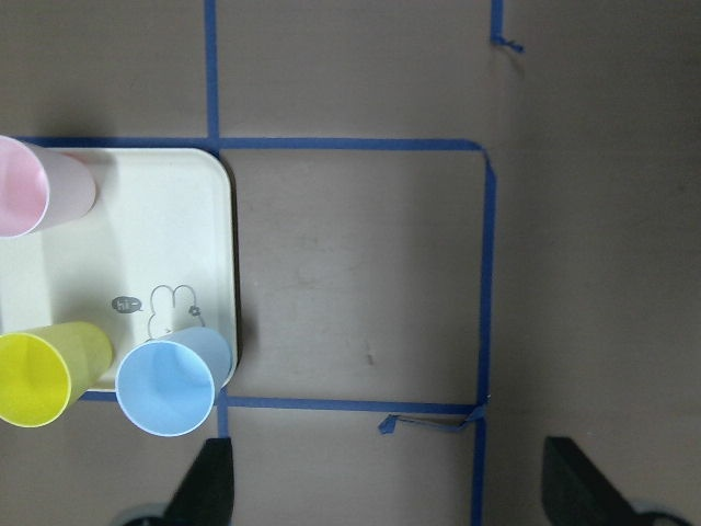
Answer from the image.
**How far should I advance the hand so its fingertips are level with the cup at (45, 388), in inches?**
10.5 in more.

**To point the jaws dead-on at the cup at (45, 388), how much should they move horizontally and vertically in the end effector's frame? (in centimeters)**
It's 28.0 cm to the left and 8.0 cm down.

